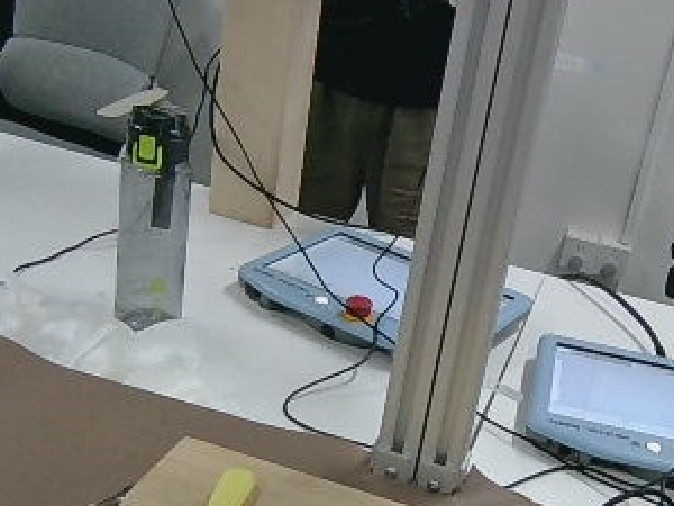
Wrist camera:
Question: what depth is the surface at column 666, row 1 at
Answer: 7.8ft

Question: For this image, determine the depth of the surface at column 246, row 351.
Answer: 3.6ft

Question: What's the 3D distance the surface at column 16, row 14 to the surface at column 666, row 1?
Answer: 5.1ft

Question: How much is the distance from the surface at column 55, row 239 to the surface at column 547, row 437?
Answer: 2.2ft

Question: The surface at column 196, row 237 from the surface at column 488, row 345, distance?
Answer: 2.5ft

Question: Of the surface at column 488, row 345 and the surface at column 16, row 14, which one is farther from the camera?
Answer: the surface at column 16, row 14

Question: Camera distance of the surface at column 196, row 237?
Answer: 4.5ft

